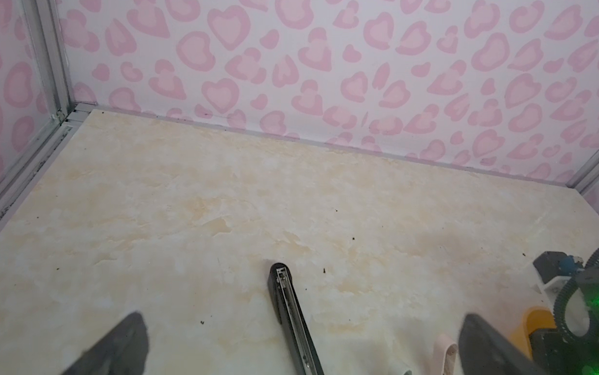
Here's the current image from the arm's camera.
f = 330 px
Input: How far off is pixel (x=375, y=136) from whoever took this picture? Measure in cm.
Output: 72.3 cm
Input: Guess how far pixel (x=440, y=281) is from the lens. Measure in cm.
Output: 52.9 cm
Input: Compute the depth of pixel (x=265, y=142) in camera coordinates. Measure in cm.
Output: 65.4 cm
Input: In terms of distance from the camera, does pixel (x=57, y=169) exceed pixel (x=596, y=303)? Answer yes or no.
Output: Yes
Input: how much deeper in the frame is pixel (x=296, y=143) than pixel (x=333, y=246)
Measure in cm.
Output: 14.8 cm
